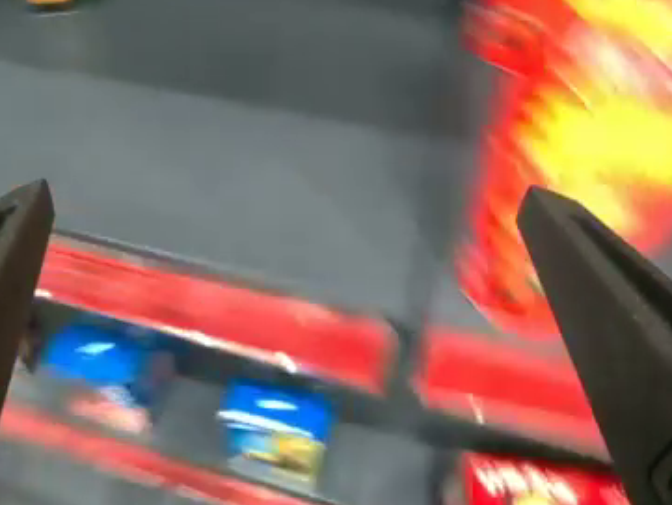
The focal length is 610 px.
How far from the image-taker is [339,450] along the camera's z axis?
637 mm

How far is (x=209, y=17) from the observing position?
46.3 centimetres

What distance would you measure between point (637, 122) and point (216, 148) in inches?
9.51

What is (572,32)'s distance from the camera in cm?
22.1

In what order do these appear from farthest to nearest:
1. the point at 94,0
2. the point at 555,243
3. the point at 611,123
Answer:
the point at 94,0
the point at 611,123
the point at 555,243

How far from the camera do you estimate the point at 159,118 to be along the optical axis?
1.311 feet

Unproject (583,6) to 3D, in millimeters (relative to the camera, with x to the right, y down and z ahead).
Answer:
(82, -83, 212)

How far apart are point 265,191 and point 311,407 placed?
25.3 cm

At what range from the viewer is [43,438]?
636mm

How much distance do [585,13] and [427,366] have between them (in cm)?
18.6

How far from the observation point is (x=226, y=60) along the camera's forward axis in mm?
435

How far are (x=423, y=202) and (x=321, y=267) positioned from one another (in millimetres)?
76

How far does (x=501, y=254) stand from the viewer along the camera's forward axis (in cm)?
30.4

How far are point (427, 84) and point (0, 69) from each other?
315 mm

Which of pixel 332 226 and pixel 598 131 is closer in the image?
pixel 598 131

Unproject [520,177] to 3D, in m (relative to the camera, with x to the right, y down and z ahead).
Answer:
(0.079, -0.033, 0.277)

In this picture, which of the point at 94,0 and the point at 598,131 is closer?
the point at 598,131

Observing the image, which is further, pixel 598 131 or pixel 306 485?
pixel 306 485

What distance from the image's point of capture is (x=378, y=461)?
0.635m

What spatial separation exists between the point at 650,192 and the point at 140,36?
14.28 inches

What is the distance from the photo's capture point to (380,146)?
394 millimetres

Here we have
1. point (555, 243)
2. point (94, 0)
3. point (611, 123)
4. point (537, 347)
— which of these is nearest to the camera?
point (555, 243)

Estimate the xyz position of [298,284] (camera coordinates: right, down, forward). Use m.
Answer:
(-0.021, 0.017, 0.334)
